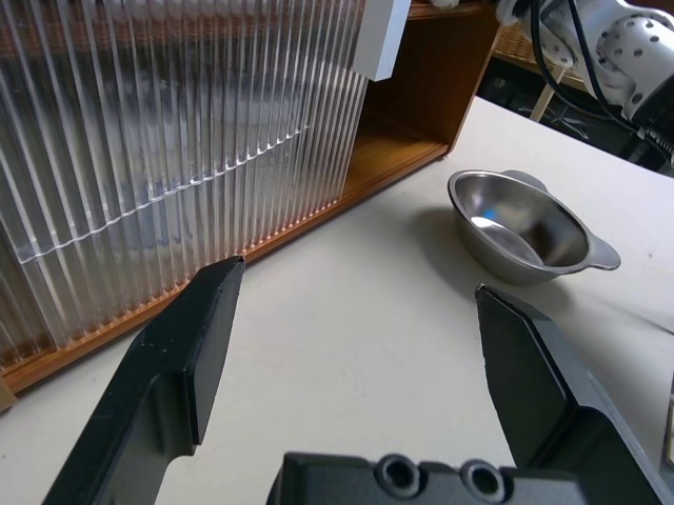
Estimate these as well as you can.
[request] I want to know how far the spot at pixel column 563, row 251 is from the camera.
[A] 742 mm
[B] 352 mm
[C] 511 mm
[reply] B
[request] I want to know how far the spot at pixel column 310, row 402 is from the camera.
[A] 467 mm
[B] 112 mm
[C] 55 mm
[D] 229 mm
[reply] D
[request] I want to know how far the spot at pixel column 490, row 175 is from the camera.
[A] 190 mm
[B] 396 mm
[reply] B
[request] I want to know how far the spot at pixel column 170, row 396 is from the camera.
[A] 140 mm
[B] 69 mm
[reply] B
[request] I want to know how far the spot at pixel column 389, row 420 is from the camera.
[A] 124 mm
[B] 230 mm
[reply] B
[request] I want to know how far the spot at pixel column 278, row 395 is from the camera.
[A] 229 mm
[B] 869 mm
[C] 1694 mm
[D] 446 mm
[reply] A
